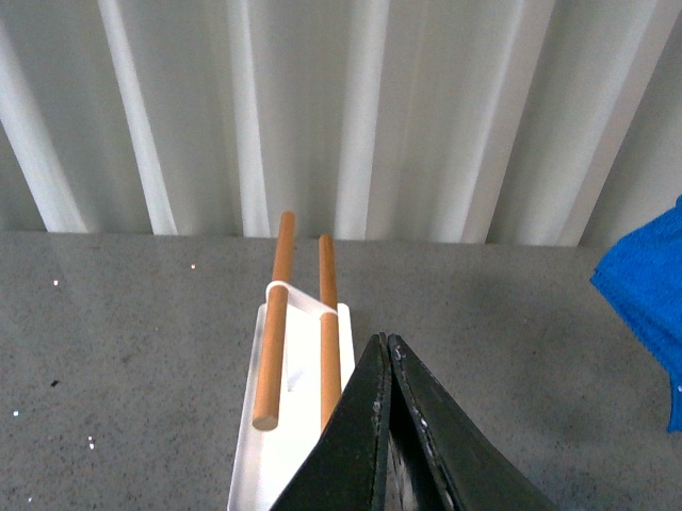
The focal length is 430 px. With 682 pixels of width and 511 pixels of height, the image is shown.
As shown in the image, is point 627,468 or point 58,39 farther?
point 58,39

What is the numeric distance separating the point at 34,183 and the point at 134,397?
15.44 inches

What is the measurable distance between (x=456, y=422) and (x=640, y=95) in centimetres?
64.5

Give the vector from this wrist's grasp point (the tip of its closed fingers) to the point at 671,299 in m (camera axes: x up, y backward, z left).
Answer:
(-0.002, -0.164, -0.200)

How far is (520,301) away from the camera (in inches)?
22.32

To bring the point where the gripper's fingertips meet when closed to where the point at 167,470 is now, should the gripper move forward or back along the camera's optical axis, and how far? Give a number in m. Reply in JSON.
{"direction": "forward", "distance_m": 0.244}

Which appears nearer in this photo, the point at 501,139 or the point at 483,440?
the point at 483,440

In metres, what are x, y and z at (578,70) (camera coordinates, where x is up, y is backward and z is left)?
(0.245, -0.539, -0.304)

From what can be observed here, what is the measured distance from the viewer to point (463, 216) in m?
0.648

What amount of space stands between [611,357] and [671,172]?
0.337 metres

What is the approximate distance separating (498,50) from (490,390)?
15.62 inches

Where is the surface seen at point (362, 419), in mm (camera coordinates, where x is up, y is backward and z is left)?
(-26, -70, -4)

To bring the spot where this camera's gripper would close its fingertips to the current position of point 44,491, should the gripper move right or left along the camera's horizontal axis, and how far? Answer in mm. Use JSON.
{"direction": "left", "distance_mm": 239}

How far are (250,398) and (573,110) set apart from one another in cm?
54.3

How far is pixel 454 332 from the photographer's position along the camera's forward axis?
1.665 feet

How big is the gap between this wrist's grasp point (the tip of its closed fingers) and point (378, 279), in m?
0.490

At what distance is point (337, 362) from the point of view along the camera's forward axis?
298 millimetres

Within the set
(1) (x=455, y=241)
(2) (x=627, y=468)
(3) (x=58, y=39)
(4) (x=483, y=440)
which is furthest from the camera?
(1) (x=455, y=241)

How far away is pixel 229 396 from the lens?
411mm

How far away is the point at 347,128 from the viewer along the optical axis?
575 mm

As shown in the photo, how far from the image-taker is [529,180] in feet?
2.127

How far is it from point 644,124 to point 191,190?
2.160ft

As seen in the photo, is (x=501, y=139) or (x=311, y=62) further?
(x=501, y=139)

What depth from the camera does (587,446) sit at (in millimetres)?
389

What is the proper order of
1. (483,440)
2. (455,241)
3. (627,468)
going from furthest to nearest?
(455,241) → (627,468) → (483,440)

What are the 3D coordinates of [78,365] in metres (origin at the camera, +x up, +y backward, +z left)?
(-0.106, -0.431, 0.269)

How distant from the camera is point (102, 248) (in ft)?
2.023
